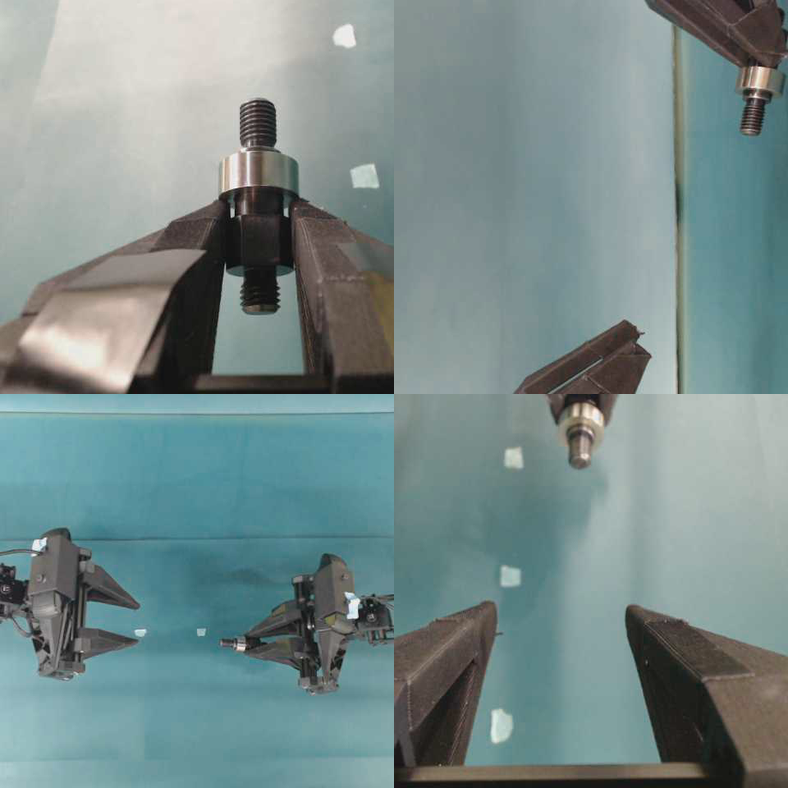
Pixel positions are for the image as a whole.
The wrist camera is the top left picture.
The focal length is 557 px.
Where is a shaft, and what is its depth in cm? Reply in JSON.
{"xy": [258, 123], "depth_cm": 16.2}
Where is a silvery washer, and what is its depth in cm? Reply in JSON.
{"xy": [258, 173], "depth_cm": 15.7}
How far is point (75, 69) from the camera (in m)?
0.280
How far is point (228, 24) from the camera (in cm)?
25.8
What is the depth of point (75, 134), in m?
0.263
